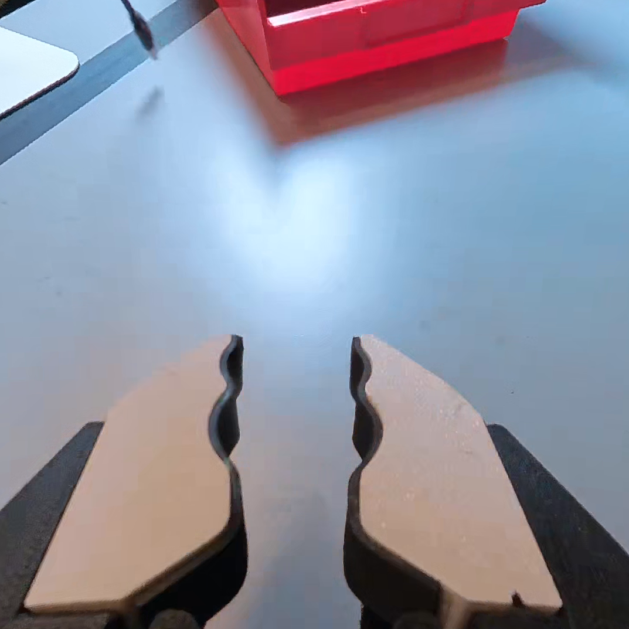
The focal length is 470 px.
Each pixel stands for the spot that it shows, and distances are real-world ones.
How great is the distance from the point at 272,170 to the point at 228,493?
0.26 metres

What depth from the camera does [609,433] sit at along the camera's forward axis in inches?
7.40

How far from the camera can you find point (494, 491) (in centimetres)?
7.7

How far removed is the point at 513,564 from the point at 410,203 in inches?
9.46

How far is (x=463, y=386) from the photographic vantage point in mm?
205

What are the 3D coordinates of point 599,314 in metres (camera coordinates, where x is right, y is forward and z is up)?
(0.133, 0.226, -0.002)

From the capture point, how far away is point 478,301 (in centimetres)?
23.4

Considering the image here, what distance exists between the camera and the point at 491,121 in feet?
1.07

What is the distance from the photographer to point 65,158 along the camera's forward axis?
1.084ft

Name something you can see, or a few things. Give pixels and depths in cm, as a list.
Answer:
- grey table (436, 236): 26.4 cm
- red bin (381, 11): 32.5 cm

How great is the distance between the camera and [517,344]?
217 millimetres

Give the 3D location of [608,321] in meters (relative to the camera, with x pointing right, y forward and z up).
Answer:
(0.135, 0.223, -0.005)

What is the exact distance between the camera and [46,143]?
344 mm

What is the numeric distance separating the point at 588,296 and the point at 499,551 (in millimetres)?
200
